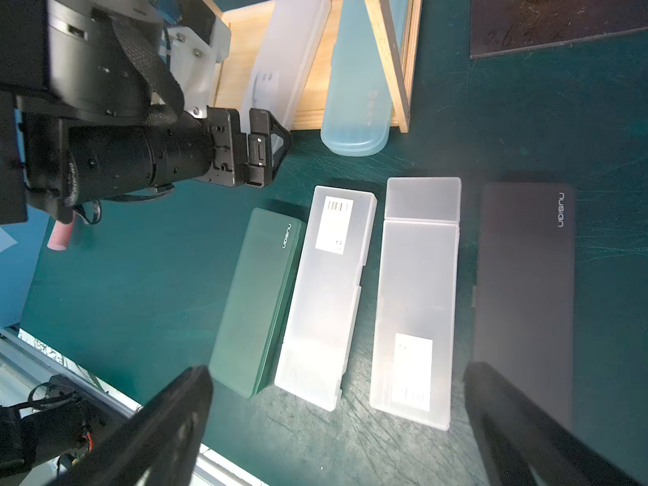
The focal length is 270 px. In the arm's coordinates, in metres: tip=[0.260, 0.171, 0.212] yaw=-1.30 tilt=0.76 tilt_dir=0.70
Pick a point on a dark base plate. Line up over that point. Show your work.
Dark base plate: at (552, 25)
Spot straight below the gripper: (401, 331)
Gap right in the picture ≈ 0.160 m
Gap up in the picture ≈ 0.278 m
Picture right, in the arm's axes = (cos(yaw), sin(yaw)) = (cos(-1.30), sin(-1.30)) = (0.267, -0.964)
Picture up, in the arm's axes = (-sin(yaw), cos(yaw)) = (0.964, 0.267)
Move = gap right * picture right + gap up * picture up = 0.160 * (0.267, -0.964) + 0.278 * (0.964, 0.267) = (0.311, -0.080) m
Goal = tip + move = (0.260, 0.171) + (0.311, -0.080) = (0.571, 0.091) m
Length of the move = sqrt(0.311^2 + (-0.080)^2) = 0.321 m
Lined up already (within 0.02 m)? 0.321 >= 0.02, so no
